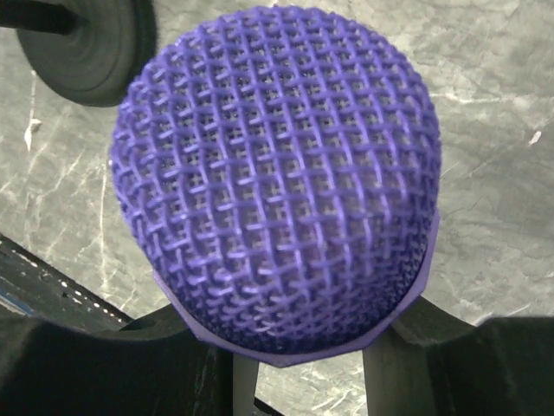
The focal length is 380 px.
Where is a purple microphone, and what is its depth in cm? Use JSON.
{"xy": [275, 149], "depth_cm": 5.9}
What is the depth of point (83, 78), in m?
0.255
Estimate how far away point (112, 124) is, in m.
0.280
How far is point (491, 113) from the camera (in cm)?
20.1
